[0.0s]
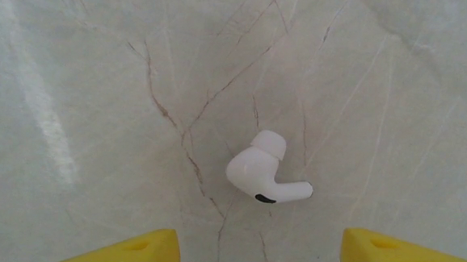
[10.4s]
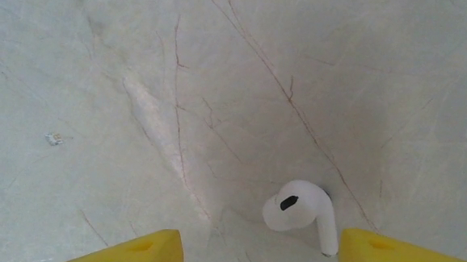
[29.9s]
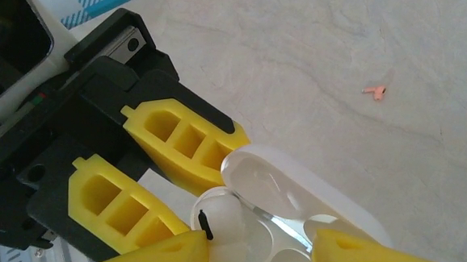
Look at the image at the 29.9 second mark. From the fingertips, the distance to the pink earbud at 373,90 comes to 16 inches.
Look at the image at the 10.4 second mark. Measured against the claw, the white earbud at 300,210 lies right.
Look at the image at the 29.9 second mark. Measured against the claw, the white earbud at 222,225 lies left.
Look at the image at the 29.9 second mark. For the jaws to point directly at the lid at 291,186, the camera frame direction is up.
